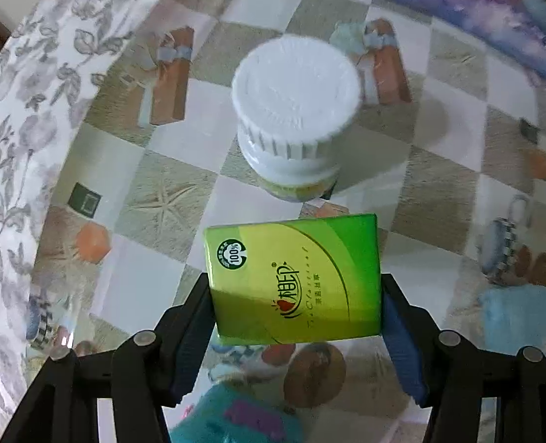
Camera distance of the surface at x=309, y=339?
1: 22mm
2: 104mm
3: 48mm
2
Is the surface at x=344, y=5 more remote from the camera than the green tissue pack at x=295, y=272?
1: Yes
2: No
1
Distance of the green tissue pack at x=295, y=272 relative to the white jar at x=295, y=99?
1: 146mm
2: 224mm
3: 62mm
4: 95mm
3
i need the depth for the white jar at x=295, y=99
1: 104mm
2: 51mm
1
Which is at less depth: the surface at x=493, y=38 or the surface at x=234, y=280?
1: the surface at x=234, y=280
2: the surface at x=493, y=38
1
